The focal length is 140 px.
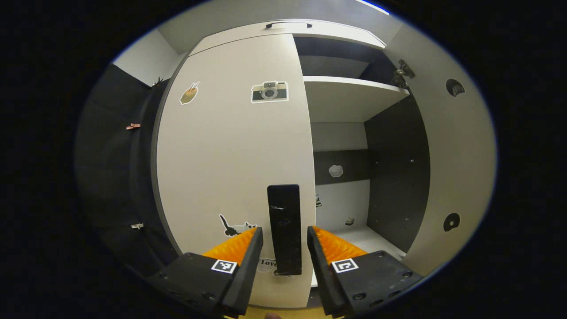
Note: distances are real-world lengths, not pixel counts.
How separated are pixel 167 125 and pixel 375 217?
613mm

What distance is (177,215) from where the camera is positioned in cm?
17.0

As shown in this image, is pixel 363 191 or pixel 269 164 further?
pixel 363 191

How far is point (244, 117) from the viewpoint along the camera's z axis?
0.532 feet

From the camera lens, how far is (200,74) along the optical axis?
16.7 centimetres

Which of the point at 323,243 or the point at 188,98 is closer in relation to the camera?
the point at 323,243

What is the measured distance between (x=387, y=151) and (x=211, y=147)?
41.4 centimetres

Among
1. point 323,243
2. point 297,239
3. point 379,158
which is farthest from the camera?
point 379,158

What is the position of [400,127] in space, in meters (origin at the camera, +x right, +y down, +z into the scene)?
(0.289, -0.095, 0.243)

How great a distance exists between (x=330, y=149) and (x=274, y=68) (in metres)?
0.34

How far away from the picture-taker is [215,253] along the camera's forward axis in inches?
3.25

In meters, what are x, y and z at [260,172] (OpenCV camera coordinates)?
(-0.024, 0.013, 0.161)

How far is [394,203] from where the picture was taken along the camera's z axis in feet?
0.91

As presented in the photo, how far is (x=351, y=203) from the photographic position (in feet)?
1.43

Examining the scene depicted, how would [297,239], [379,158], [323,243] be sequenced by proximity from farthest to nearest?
[379,158] → [297,239] → [323,243]

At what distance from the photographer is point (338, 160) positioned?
1.426 feet

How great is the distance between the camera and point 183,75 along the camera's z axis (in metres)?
0.17

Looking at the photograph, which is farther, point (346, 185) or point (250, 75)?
point (346, 185)

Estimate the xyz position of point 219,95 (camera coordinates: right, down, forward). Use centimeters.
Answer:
(-8.7, -10.7, 16.5)

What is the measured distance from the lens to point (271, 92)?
160mm

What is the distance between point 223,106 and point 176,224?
0.23 meters

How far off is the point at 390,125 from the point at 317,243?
0.37 m

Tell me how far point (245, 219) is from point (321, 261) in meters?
0.12
